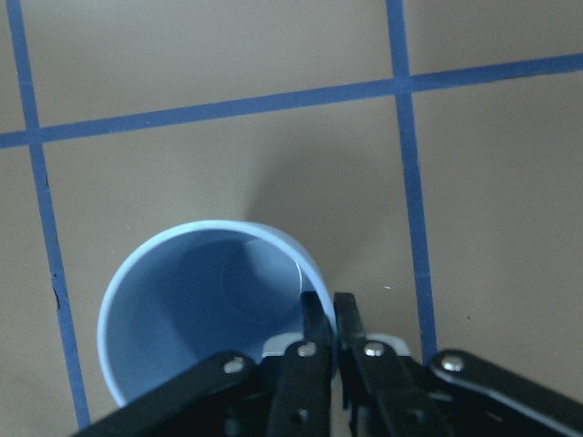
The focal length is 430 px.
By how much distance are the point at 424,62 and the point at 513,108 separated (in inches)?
2.31

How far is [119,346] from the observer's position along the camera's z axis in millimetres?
174

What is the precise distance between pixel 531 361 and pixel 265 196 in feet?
0.643

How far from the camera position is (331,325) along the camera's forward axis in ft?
0.473

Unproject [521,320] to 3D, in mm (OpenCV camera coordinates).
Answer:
(138, 64, 263)

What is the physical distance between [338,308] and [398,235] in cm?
12.3

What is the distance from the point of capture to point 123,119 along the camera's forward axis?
0.891 ft

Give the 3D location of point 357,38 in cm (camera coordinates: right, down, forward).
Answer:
(3.5, -10.6, 25.4)

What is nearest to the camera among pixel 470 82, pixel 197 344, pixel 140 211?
pixel 197 344

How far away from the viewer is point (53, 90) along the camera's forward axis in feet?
0.898

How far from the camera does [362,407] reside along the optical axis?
0.105 metres

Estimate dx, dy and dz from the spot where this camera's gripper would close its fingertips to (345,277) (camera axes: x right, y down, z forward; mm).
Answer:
(18, -1, 111)

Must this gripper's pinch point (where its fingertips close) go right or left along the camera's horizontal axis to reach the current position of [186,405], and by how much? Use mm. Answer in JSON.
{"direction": "left", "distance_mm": 36}

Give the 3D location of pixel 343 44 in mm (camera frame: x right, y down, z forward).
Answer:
(27, -104, 255)

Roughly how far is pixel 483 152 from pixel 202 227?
174 mm

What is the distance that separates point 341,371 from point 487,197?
0.171 m

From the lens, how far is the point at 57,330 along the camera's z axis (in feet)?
0.958

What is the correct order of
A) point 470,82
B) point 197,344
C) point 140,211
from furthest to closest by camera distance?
point 140,211
point 470,82
point 197,344

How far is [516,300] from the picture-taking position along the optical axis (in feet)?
0.861

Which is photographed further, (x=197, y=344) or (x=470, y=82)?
(x=470, y=82)

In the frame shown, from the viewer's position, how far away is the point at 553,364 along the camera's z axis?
0.264 metres

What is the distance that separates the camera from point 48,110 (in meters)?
0.275

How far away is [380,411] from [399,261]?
18.4 centimetres

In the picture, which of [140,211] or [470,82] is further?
[140,211]

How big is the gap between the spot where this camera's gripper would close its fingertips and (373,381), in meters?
0.059

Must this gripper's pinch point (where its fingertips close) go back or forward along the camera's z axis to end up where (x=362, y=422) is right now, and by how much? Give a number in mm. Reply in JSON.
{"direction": "back", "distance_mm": 54}

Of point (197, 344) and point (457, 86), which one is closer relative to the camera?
point (197, 344)
